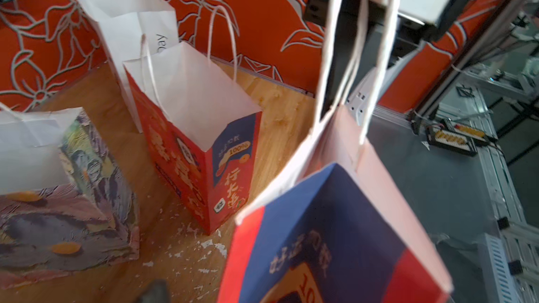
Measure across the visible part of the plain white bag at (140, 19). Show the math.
Actual size: about 15.1 cm
Edge pixels: (101, 41), (169, 4)
Apparent size = sqrt((169 - 101)^2 + (41 - 4)^2) = 77 px
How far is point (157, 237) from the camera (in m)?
0.482
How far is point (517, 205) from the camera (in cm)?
66.0
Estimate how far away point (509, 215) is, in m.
0.635
